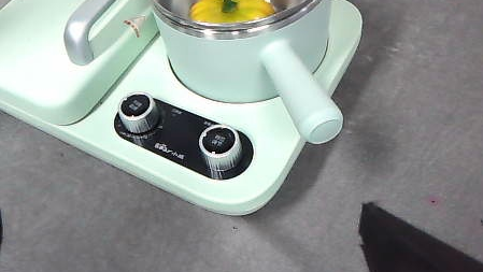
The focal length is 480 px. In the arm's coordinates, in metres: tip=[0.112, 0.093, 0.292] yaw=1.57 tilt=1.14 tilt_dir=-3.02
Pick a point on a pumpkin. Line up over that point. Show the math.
Pumpkin: pixel (231, 5)
Going straight down, the gripper lands: below the picture
Offset right in the picture ~ 0.010 m
Offset up in the picture ~ 0.272 m
Picture right, in the arm's axes = (cos(yaw), sin(yaw)) = (cos(1.57), sin(1.57)) = (0.001, 1.000)
Picture up, in the arm's axes = (-sin(yaw), cos(yaw)) = (-1.000, 0.001)
Move = offset right * picture right + offset up * picture up = 0.010 * (0.001, 1.000) + 0.272 * (-1.000, 0.001) = (-0.272, 0.010) m
New position = tip + move = (0.112, 0.093) + (-0.272, 0.010) = (-0.160, 0.103) m
Length of the move = sqrt((-0.272)**2 + 0.010**2) = 0.272 m
Lined up already (within 0.02 m)? 0.272 >= 0.02, so no
